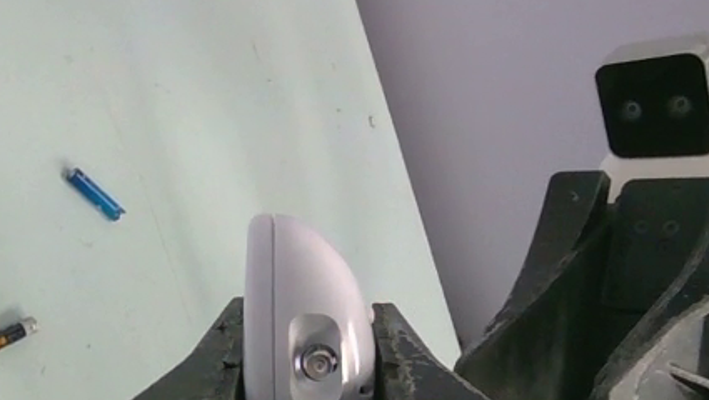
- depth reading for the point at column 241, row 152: 61 cm
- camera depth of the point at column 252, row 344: 10 cm
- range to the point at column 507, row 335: 21 cm
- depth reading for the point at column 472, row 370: 19 cm
